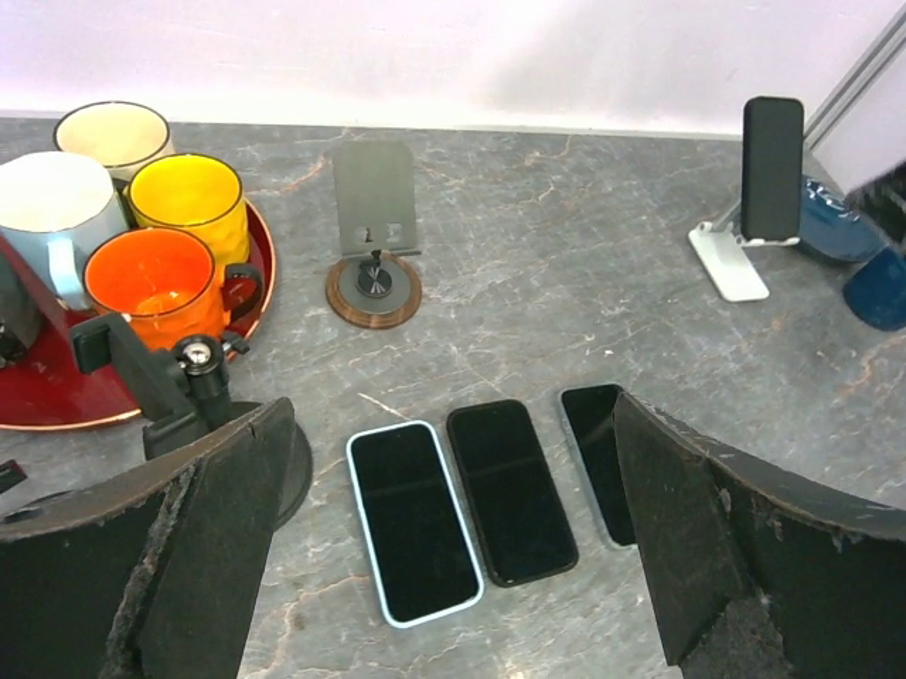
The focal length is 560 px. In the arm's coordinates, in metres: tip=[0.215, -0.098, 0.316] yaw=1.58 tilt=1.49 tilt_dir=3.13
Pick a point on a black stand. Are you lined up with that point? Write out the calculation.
Black stand: pixel (180, 385)
Spot straight below the gripper: (374, 609)
Error right in the picture ≈ -0.115 m
Error up in the picture ≈ 0.070 m
Picture right, in the arm's axes = (cos(yaw), sin(yaw)) = (cos(1.58), sin(1.58)) = (-0.009, 1.000)
Picture up, in the arm's axes = (-sin(yaw), cos(yaw)) = (-1.000, -0.009)
Move = error right * picture right + error up * picture up = -0.115 * (-0.009, 1.000) + 0.070 * (-1.000, -0.009) = (-0.069, -0.116) m
Target = tip + move = (0.215, -0.098) + (-0.069, -0.116) = (0.146, -0.214) m
Distance to move = sqrt((-0.069)^2 + (-0.116)^2) = 0.135 m
Lined up (within 0.02 m)? 0.135 >= 0.02, so no
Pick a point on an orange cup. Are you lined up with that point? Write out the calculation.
Orange cup: pixel (156, 276)
Spot straight below the gripper: (374, 609)
Error right in the picture ≈ -0.199 m
Error up in the picture ≈ 0.229 m
Picture right, in the arm's axes = (cos(yaw), sin(yaw)) = (cos(1.58), sin(1.58)) = (-0.009, 1.000)
Picture up, in the arm's axes = (-sin(yaw), cos(yaw)) = (-1.000, -0.009)
Move = error right * picture right + error up * picture up = -0.199 * (-0.009, 1.000) + 0.229 * (-1.000, -0.009) = (-0.227, -0.201) m
Target = tip + move = (0.215, -0.098) + (-0.227, -0.201) = (-0.012, -0.299) m
Distance to move = sqrt((-0.227)^2 + (-0.201)^2) = 0.303 m
Lined up (within 0.02 m)? 0.303 >= 0.02, so no
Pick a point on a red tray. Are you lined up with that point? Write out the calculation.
Red tray: pixel (46, 395)
Spot straight below the gripper: (374, 609)
Error right in the picture ≈ -0.268 m
Error up in the picture ≈ 0.141 m
Picture right, in the arm's axes = (cos(yaw), sin(yaw)) = (cos(1.58), sin(1.58)) = (-0.009, 1.000)
Picture up, in the arm's axes = (-sin(yaw), cos(yaw)) = (-1.000, -0.009)
Move = error right * picture right + error up * picture up = -0.268 * (-0.009, 1.000) + 0.141 * (-1.000, -0.009) = (-0.139, -0.269) m
Target = tip + move = (0.215, -0.098) + (-0.139, -0.269) = (0.076, -0.367) m
Distance to move = sqrt((-0.139)^2 + (-0.269)^2) = 0.303 m
Lined up (within 0.02 m)? 0.303 >= 0.02, so no
